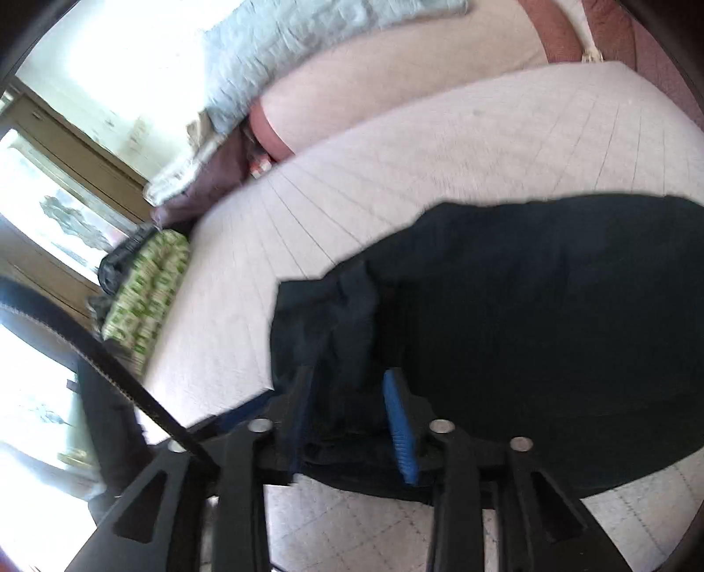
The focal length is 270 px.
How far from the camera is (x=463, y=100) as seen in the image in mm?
291

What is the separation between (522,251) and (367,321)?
11.5 centimetres

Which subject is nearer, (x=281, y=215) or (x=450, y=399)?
(x=450, y=399)

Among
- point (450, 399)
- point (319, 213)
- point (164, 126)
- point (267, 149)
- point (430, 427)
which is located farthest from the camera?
point (164, 126)

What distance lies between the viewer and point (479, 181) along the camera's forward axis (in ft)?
0.67

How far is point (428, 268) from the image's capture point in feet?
0.62

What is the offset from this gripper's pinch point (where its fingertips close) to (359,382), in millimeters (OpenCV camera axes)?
(6, 15, 43)

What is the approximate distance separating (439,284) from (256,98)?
678 mm

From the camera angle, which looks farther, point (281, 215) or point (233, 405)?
point (281, 215)

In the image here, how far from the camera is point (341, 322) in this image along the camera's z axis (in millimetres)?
203

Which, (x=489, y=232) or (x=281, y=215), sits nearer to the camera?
(x=489, y=232)

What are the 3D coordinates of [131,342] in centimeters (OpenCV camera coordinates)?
(-54.4, 9.7, 51.4)

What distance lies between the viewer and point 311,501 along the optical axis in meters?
0.15

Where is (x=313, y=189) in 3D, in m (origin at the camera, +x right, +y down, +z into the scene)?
(-0.053, -0.175, 0.389)

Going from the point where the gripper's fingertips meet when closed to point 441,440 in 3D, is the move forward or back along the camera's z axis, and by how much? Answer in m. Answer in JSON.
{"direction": "back", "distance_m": 0.060}

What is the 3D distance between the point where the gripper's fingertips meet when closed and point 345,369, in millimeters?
53

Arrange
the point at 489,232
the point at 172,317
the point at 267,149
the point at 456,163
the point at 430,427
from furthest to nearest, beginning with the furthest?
the point at 267,149 → the point at 172,317 → the point at 456,163 → the point at 489,232 → the point at 430,427

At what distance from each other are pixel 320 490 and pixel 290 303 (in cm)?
16.6

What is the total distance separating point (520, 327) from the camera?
5.13 inches

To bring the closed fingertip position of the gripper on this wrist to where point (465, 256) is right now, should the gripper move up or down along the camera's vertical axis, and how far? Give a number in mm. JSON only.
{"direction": "up", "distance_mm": 68}

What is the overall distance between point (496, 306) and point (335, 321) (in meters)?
0.12

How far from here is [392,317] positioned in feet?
0.61

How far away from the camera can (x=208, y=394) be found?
29.1cm

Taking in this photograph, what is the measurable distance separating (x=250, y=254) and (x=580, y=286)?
42.1 cm

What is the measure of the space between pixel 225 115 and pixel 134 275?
48.9cm

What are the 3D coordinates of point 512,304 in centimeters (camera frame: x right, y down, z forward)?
(9.7, 0.1, 13.8)

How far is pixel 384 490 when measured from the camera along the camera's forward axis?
0.13 metres
